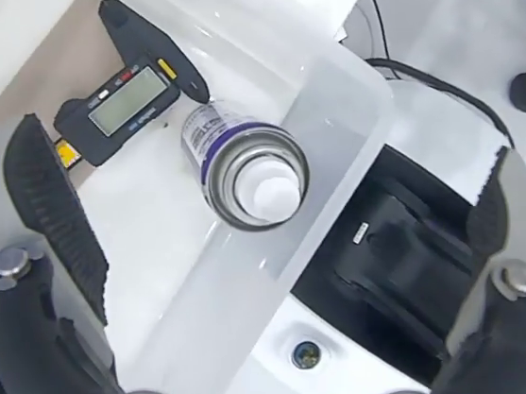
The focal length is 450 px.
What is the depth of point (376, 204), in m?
0.87
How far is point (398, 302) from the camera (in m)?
0.83
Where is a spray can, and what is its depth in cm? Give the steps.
Location: (252, 166)
Edge pixels: (201, 181), (294, 141)
Apparent span = sqrt((294 - 201)^2 + (181 - 141)^2) = 101 px
Physical span ≈ 3.9 cm
Depth = focal length * physical span / apparent span = 450 * 3.9 / 101 = 17.4 cm
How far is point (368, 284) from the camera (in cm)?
84.5
